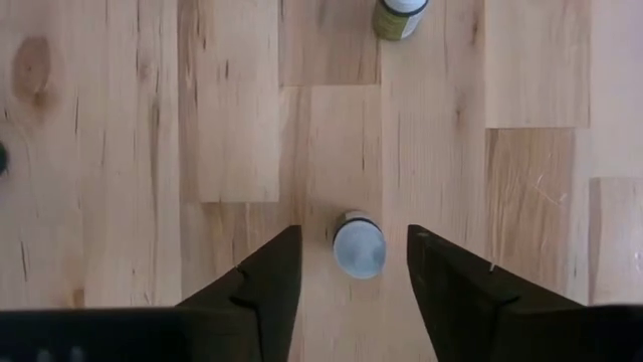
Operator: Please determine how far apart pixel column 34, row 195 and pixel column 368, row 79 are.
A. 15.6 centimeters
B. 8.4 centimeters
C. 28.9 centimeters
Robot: A.
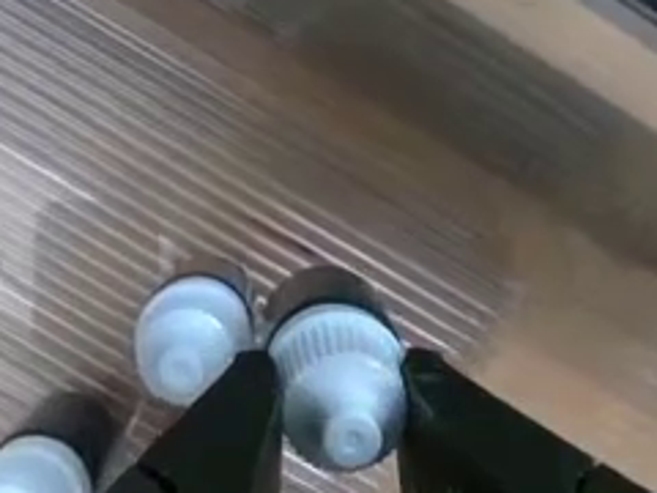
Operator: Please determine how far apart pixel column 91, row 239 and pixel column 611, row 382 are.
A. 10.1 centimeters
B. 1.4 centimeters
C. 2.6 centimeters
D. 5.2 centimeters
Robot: A.
